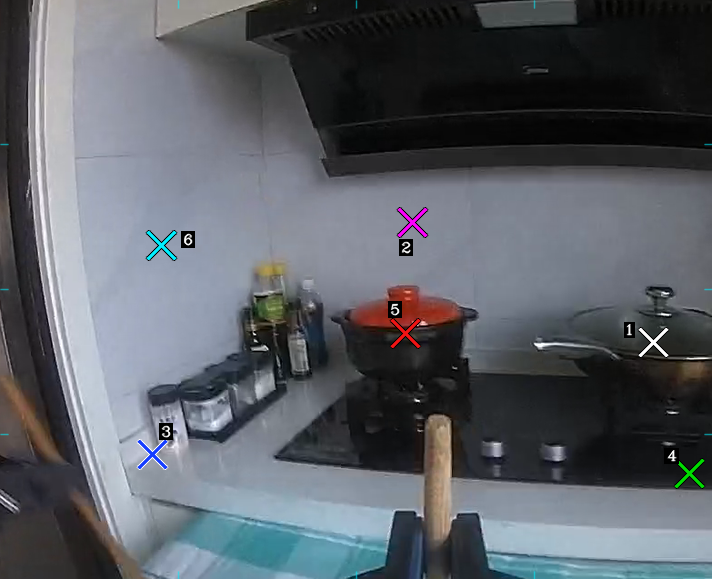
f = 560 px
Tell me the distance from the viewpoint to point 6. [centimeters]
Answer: 98.2 cm
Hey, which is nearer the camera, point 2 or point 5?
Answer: point 5
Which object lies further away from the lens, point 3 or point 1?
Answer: point 3
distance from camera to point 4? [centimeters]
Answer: 64.4 cm
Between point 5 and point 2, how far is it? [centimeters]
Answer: 38.6 cm
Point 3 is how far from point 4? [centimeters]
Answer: 86.0 cm
